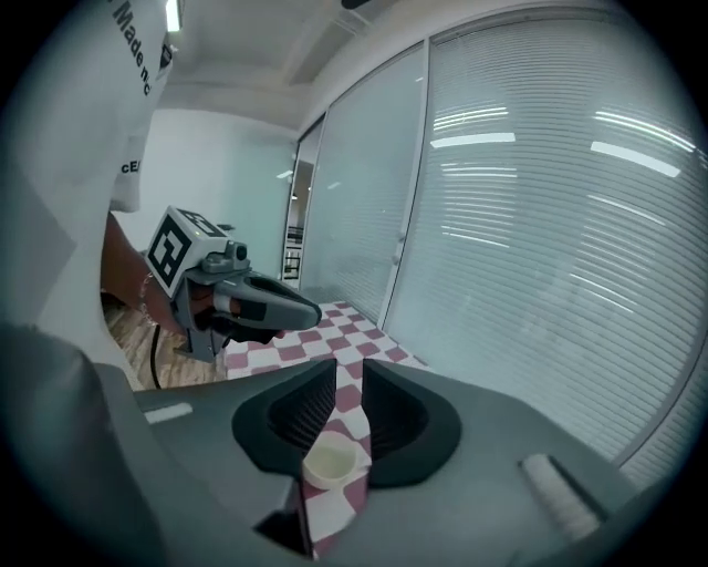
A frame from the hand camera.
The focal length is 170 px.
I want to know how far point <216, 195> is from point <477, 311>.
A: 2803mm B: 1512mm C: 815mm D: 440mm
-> A
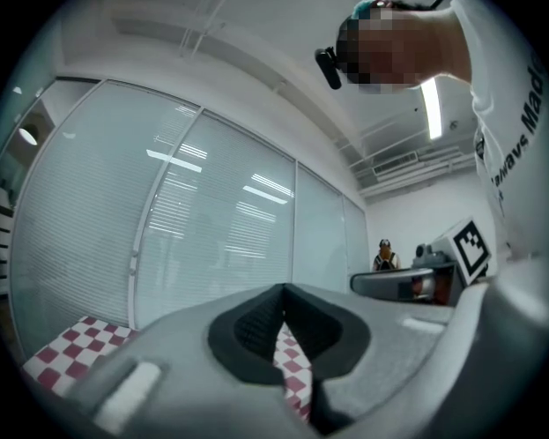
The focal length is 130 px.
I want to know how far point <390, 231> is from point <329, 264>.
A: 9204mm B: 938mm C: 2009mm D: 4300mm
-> C
